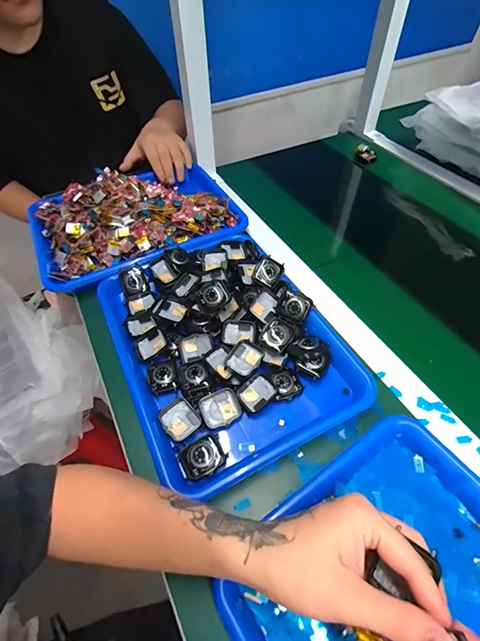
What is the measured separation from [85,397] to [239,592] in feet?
1.36

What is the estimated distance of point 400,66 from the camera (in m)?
1.50

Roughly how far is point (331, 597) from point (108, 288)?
427mm

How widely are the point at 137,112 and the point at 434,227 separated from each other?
0.94m

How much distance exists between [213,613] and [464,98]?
0.89m

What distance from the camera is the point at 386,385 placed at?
39.9 cm

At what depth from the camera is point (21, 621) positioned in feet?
2.58

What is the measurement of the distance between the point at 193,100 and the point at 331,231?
23.35 inches

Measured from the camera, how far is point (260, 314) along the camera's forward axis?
0.44 metres

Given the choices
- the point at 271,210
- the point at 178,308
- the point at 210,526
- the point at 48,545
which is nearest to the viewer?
the point at 210,526

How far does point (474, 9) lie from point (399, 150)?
1236 millimetres

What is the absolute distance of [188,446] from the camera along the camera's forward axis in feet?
1.15

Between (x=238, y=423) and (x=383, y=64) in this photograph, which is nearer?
(x=238, y=423)

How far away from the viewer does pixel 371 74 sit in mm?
724

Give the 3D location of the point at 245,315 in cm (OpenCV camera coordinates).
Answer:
(0.8, -0.7, 43.7)

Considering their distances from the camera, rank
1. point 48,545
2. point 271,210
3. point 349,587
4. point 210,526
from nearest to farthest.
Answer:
point 349,587
point 210,526
point 48,545
point 271,210

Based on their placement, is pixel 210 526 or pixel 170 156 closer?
pixel 210 526

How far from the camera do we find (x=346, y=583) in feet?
0.66

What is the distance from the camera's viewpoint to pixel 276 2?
95.5 cm

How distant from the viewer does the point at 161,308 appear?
1.471ft

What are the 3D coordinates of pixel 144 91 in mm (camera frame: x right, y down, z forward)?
(-293, -699, 1014)

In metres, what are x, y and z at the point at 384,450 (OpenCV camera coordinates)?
(0.152, 0.137, 0.348)

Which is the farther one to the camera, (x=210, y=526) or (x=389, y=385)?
(x=389, y=385)
